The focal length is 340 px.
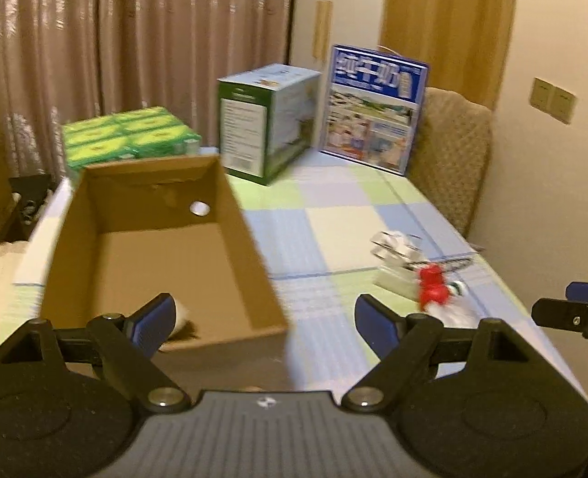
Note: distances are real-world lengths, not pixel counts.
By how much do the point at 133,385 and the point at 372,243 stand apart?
21.50 inches

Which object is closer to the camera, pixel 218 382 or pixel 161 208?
pixel 218 382

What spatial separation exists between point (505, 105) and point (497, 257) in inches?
20.42

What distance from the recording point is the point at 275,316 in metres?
0.296

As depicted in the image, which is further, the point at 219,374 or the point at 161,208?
the point at 161,208

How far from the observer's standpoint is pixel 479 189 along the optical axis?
3.607ft

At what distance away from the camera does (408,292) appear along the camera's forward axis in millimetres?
478

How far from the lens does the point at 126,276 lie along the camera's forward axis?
44.3 cm

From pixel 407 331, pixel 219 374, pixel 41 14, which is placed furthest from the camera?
pixel 41 14

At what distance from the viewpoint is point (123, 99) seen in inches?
51.88

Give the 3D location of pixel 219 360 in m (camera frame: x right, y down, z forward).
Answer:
(-0.057, 0.097, 0.254)

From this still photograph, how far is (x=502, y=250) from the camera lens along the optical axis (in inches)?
40.28

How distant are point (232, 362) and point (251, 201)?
1.360ft

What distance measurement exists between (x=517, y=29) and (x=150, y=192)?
1156mm

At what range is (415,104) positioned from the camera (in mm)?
691

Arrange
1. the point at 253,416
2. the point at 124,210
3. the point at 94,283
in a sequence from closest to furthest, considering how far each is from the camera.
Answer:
the point at 253,416 → the point at 94,283 → the point at 124,210

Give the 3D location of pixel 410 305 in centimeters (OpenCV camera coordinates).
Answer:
(16.9, 9.7, 47.3)

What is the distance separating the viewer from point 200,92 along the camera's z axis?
143.4cm

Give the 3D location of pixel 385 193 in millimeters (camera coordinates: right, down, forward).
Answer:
(202, -97, 727)

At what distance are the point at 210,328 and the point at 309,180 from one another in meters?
0.426

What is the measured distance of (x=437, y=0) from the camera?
691 mm

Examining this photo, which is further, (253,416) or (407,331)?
(407,331)

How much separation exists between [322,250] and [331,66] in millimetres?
452
